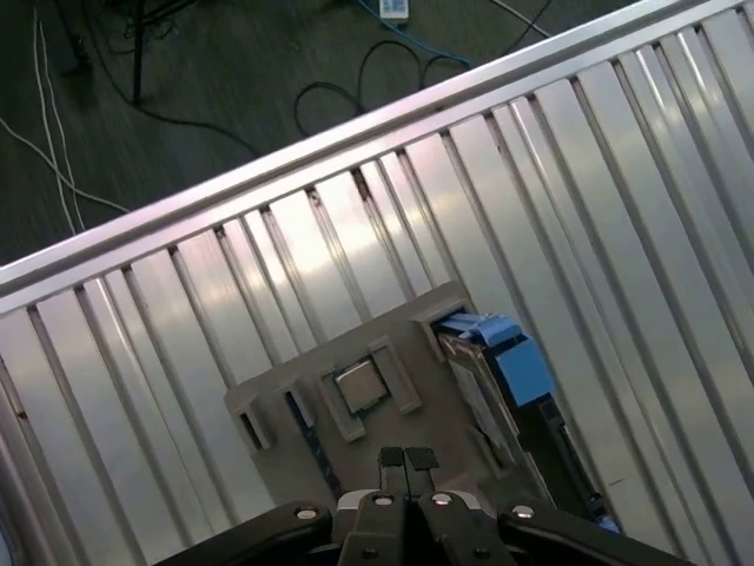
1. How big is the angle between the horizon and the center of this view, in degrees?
86 deg.
